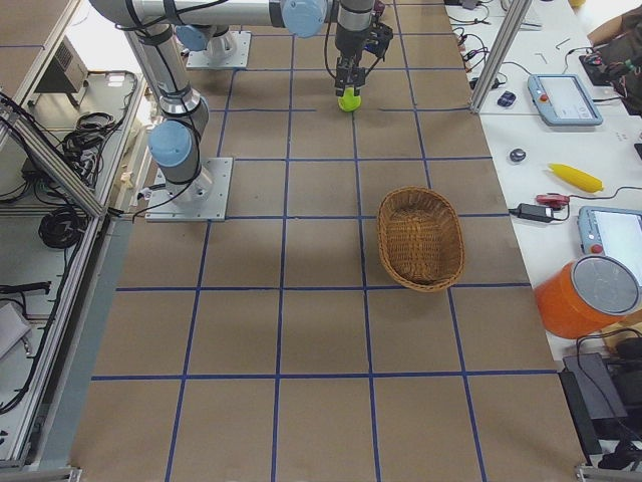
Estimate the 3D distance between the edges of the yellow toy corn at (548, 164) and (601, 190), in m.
0.189
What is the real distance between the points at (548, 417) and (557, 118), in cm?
111.6
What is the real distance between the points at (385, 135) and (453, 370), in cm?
82.6
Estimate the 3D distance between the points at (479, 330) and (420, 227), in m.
0.338
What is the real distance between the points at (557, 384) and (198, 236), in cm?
106.6
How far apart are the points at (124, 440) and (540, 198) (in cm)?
143.5
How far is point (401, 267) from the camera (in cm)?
107.5
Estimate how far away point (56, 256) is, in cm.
185.6
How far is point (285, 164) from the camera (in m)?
1.295
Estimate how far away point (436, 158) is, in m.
1.300
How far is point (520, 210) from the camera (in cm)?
126.1
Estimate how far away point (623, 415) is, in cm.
87.8
